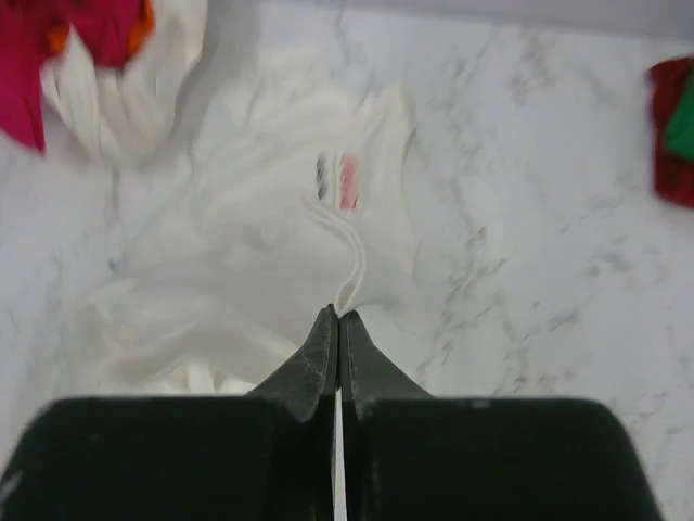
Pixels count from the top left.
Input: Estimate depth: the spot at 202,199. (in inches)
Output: about 18 in
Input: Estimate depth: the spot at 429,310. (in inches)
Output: about 17 in
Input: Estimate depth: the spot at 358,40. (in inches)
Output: about 21 in
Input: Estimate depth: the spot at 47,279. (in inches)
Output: about 17 in
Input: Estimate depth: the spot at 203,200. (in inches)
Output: about 18 in
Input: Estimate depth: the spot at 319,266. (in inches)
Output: about 18 in
